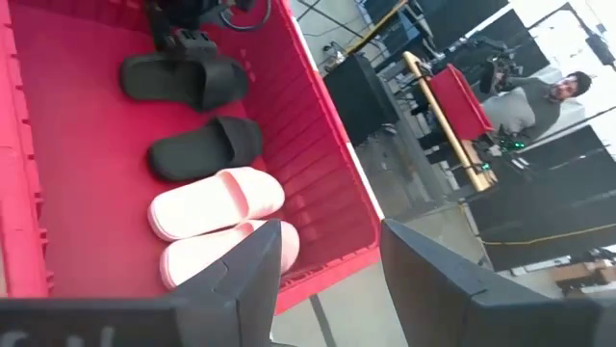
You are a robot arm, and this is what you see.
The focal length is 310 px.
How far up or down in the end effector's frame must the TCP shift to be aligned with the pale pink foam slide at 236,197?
down: 16.1 centimetres
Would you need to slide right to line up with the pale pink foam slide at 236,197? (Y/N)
N
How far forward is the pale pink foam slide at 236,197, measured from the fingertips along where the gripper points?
38.2 centimetres
